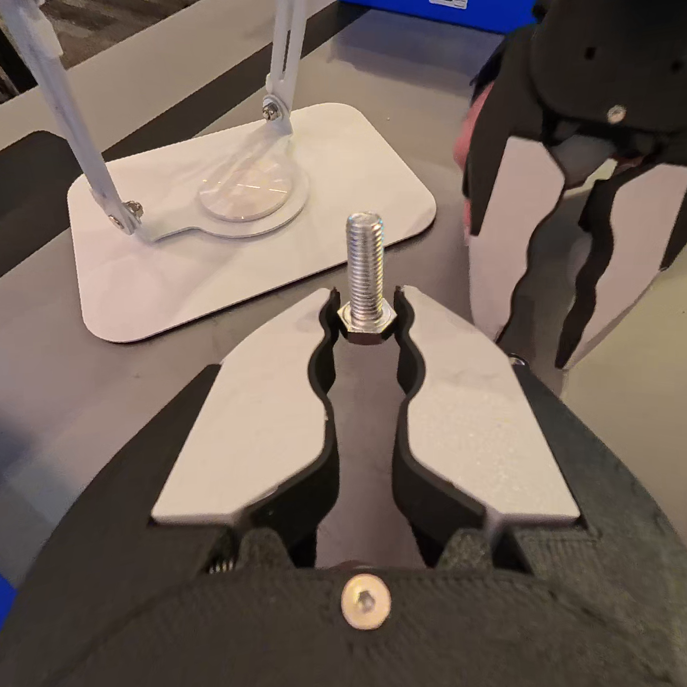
In this image, the depth of pixel x=241, y=228 is roughly 10.0 in.
The range from the camera to pixel x=385, y=39 is 15.2 in.
Checking pixel x=56, y=330 against pixel x=300, y=529, the one with less depth is pixel x=300, y=529.
The distance between the lens and pixel x=236, y=106 is 13.4 in.
